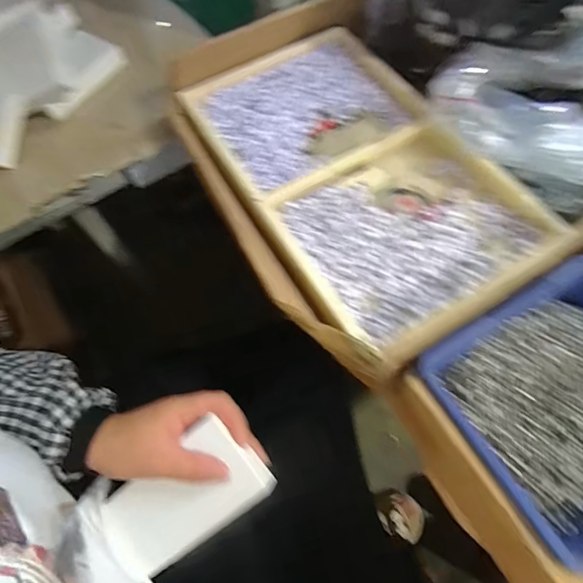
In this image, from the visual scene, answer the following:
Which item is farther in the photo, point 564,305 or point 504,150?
point 504,150

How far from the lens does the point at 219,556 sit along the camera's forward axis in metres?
0.588

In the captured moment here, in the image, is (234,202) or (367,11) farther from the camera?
(367,11)

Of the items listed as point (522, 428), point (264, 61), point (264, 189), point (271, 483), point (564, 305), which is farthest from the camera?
point (264, 61)

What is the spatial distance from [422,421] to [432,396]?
0.019 meters

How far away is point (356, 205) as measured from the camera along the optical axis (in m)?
0.324

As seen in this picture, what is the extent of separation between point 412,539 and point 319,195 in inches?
32.68

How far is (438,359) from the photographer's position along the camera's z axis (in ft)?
0.747

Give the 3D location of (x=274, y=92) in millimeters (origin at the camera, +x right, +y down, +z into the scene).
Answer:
(-17, -197, 368)

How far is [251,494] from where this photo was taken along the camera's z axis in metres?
0.286

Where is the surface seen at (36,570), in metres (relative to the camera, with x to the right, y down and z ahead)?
(-0.136, 0.150, 0.195)

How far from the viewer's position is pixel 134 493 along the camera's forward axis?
30.3 cm

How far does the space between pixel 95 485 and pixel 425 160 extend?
408 millimetres

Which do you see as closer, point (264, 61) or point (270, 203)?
point (270, 203)

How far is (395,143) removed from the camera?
348 mm

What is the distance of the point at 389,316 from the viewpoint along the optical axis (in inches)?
11.25

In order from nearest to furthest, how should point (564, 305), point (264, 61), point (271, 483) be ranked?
point (564, 305) < point (271, 483) < point (264, 61)

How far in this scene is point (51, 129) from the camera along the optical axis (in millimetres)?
411

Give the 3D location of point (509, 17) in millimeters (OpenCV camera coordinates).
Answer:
(178, -225, 309)

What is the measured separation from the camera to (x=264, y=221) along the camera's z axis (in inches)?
12.17

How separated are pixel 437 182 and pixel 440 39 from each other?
136 millimetres

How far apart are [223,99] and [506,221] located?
0.292 metres

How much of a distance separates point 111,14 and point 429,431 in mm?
611
